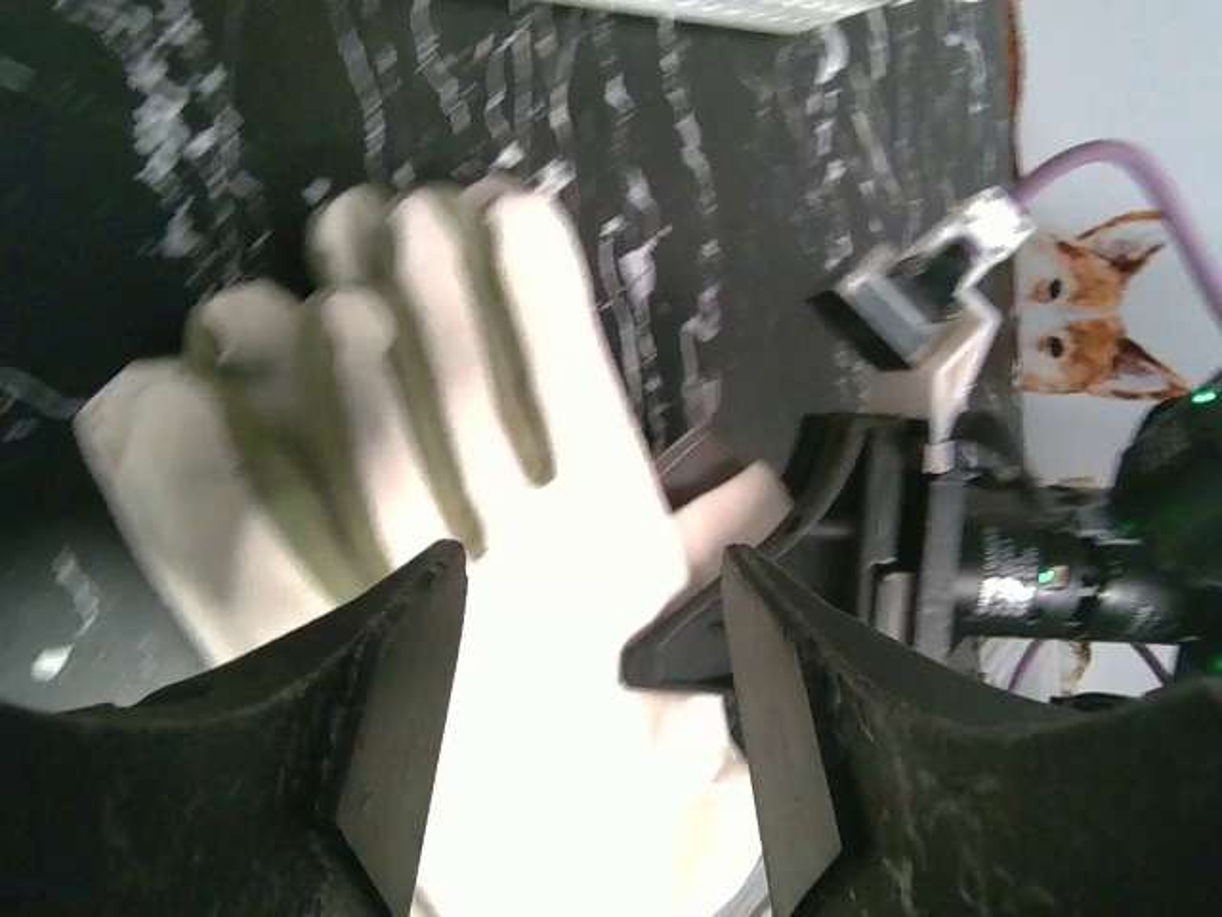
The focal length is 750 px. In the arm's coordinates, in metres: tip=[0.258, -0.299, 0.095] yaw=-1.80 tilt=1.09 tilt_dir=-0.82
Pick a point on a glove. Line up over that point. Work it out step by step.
Glove: pixel (434, 400)
Spot straight below the gripper: (414, 530)
Offset right in the picture ~ 0.007 m
Offset up in the picture ~ 0.033 m
Picture right, in the arm's axes = (cos(yaw), sin(yaw)) = (cos(-1.80), sin(-1.80)) = (-0.227, -0.974)
Picture up, in the arm's axes = (-sin(yaw), cos(yaw)) = (0.974, -0.227)
Move = offset right * picture right + offset up * picture up = 0.007 * (-0.227, -0.974) + 0.033 * (0.974, -0.227) = (0.031, -0.014) m
New position = tip + move = (0.258, -0.299) + (0.031, -0.014) = (0.289, -0.313) m
Length of the move = sqrt(0.031**2 + (-0.014)**2) = 0.034 m
Lined up already (within 0.02 m)? 0.034 >= 0.02, so no
